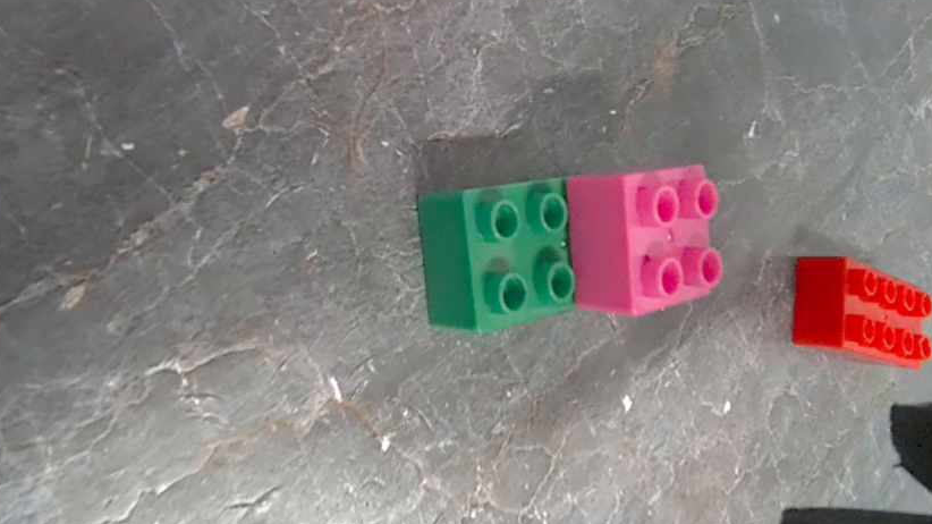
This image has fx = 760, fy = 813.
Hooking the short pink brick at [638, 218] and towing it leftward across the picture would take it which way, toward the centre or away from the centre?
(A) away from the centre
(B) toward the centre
(B)
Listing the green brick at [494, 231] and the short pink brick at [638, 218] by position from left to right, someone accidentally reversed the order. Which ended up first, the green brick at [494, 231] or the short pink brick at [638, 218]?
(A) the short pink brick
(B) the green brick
(A)
